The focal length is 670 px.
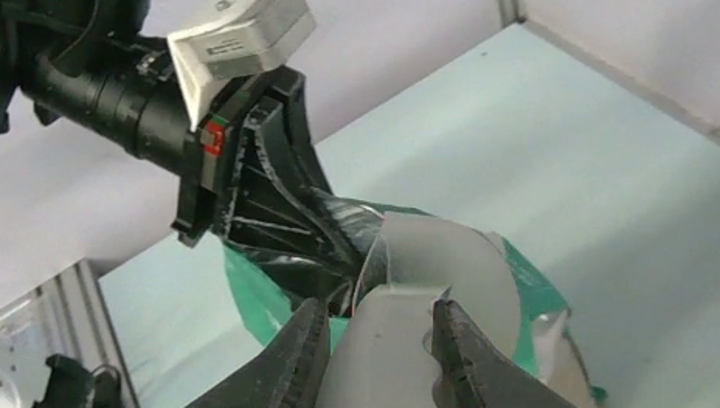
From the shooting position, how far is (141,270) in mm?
899

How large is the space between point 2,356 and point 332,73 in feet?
1.837

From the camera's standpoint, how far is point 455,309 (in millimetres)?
133

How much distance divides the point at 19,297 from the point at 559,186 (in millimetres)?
735

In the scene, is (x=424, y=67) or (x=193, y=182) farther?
(x=424, y=67)

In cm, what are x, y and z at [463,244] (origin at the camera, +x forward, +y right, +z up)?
(19.0, 3.0, -1.2)

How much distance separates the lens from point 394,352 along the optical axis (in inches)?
4.68

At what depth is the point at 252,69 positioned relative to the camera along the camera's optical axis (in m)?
0.291

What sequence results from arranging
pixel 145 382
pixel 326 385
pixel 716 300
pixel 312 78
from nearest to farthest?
pixel 326 385
pixel 716 300
pixel 145 382
pixel 312 78

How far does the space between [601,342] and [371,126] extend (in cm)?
45.4

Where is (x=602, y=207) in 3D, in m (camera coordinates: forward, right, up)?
(0.736, 0.272, -0.004)

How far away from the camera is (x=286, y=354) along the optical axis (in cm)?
10.8

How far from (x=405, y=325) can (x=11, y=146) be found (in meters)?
0.807

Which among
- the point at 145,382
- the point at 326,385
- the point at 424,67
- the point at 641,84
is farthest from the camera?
the point at 424,67

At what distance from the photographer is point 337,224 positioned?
38.0 centimetres

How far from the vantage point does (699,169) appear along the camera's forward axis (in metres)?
0.730

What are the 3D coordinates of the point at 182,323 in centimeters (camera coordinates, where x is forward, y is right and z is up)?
(81.5, -21.5, -14.6)

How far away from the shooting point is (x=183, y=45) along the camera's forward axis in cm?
29.1

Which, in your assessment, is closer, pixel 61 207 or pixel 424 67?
pixel 61 207

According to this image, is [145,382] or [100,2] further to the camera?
[145,382]

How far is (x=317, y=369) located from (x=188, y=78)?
222 mm

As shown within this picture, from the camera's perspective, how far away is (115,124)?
1.155ft

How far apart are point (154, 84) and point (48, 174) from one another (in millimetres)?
585
